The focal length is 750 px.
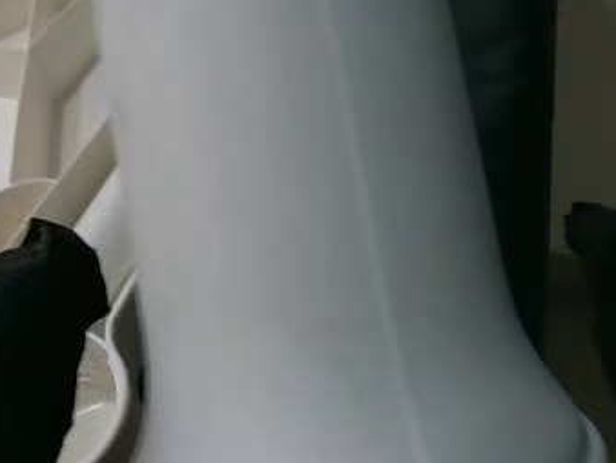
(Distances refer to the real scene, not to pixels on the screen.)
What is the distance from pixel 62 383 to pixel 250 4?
1.93 inches

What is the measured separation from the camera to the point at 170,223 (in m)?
0.091

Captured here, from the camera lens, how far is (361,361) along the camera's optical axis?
0.081m

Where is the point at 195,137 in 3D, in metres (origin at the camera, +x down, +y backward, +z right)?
(-0.011, -0.088, -0.013)

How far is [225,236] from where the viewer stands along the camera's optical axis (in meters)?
0.086

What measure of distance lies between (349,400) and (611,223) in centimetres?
4.1

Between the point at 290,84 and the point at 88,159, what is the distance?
198 millimetres

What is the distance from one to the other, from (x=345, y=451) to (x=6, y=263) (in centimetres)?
4.4

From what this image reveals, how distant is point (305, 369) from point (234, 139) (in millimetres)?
27

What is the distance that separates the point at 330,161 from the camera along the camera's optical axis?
8.4 cm

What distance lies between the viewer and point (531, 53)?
318mm

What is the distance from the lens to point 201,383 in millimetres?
88

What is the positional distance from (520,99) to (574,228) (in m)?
0.212

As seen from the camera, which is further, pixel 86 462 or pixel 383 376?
pixel 86 462

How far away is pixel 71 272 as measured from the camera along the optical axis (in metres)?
0.090

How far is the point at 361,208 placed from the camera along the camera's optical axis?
0.275ft

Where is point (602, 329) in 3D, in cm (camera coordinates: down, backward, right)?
(1.2, -9.4, 3.7)

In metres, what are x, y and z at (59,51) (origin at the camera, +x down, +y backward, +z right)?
(-0.086, -0.344, -0.119)

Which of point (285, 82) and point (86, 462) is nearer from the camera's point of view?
point (285, 82)

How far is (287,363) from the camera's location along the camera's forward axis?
82 mm

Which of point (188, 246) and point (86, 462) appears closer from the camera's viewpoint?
point (188, 246)
